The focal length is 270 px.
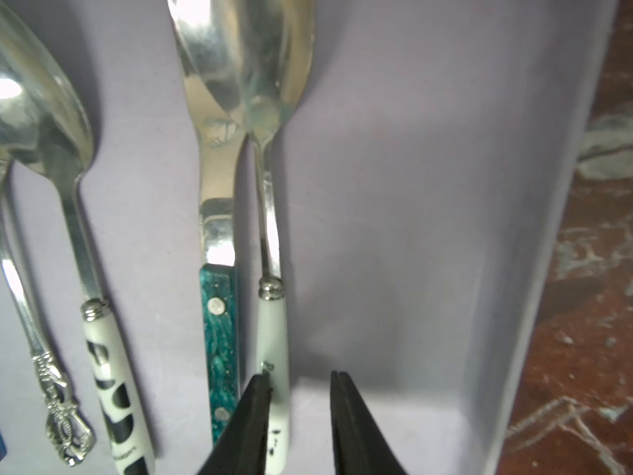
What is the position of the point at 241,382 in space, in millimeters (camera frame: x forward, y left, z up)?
(103, 30, -53)

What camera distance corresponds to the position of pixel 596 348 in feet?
0.32

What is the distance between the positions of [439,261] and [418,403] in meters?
0.06

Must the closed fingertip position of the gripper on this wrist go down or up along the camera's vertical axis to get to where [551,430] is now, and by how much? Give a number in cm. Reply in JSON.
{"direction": "down", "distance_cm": 1.9}

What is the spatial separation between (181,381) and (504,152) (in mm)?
141

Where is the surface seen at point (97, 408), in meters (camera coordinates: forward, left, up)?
(0.122, 0.105, -0.076)

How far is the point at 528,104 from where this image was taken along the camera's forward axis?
0.07 meters

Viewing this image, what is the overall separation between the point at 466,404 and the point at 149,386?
130 millimetres

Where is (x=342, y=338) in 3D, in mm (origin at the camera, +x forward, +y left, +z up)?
(99, -9, -34)

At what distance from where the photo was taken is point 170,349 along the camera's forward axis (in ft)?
0.35

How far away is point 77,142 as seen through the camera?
0.261 ft

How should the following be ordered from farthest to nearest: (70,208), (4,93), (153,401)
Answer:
(153,401) → (70,208) → (4,93)

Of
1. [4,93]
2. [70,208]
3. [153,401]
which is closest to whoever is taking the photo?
[4,93]

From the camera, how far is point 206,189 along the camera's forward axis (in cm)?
8.3

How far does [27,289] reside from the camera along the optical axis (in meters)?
0.10

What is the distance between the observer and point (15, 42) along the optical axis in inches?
2.52

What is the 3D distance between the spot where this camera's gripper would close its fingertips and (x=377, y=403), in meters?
0.03

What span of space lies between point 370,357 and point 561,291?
6.5 cm

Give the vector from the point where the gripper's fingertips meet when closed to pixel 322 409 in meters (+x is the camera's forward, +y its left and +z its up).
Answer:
(0.015, -0.008, -0.017)

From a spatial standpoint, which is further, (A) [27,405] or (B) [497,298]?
(A) [27,405]

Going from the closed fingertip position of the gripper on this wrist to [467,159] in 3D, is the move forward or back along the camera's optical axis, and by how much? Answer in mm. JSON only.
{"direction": "back", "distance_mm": 18}

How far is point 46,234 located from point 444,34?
145mm

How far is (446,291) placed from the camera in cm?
9.0

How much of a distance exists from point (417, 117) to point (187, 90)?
64 mm

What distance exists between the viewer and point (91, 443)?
5.05 inches

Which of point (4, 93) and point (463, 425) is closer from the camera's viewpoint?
point (4, 93)
